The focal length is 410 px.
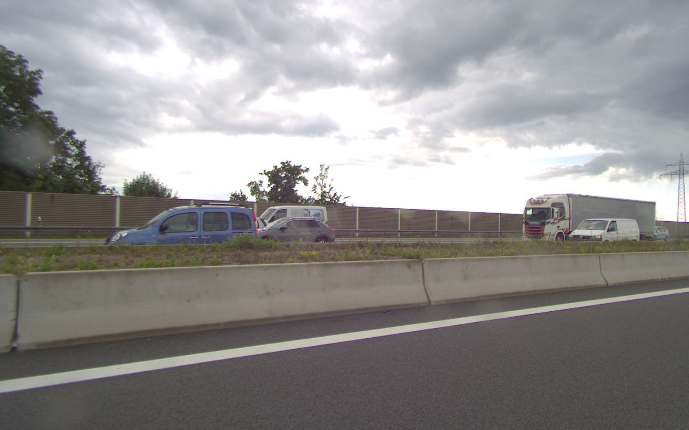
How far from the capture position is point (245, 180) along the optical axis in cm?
5057

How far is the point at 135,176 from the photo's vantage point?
33.1 meters

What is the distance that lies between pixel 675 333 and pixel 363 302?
14.6 ft

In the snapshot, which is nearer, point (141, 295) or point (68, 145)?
point (141, 295)

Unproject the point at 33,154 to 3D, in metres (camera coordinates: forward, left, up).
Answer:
(31.29, 23.48, 4.43)

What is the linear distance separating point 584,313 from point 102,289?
723cm

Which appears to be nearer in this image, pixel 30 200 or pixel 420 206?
pixel 30 200

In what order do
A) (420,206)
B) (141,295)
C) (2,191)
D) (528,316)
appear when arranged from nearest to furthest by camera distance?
(141,295)
(528,316)
(2,191)
(420,206)

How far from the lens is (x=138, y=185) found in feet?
105

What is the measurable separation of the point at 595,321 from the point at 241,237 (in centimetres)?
742

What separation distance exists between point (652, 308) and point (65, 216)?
31.5m

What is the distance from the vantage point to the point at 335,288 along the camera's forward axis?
266 inches

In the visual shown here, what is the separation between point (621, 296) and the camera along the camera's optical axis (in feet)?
27.8

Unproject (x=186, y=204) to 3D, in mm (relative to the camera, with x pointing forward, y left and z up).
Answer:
(31494, 12068, 743)

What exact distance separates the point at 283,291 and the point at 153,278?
1.83 metres

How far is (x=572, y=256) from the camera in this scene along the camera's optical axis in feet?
33.8

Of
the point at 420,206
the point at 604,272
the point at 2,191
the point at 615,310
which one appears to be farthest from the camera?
the point at 420,206

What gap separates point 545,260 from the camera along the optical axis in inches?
382

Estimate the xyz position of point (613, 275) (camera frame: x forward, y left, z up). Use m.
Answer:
(10.91, -7.12, -1.53)

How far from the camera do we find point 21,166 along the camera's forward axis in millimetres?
31241

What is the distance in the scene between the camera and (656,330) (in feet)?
19.3

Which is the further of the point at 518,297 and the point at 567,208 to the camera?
the point at 567,208

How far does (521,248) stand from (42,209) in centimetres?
2921
